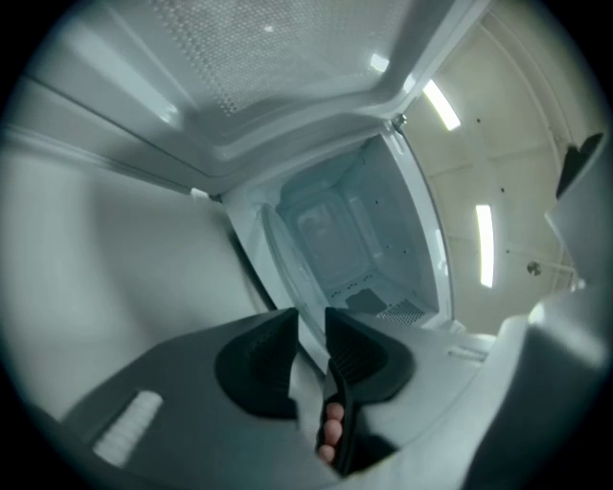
In terms of distance to the camera, which is greater: the spot at pixel (323, 248) or the spot at pixel (237, 146)?
The spot at pixel (323, 248)
Work out which of the spot at pixel (212, 174) and the spot at pixel (416, 209) is closer to the camera.
The spot at pixel (212, 174)
From the camera, how far is the spot at pixel (395, 199)? Answer in cm.
Approximately 19.6 centimeters
Taking the spot at pixel (423, 236) as the reference, how far behind it is the spot at pixel (409, 133) in depth? Answer in cm.
Approximately 191.5 centimeters
Quick check: how far is the spot at pixel (323, 248) from the spot at pixel (212, 174)? Answer in cm.
Approximately 34.3 centimeters
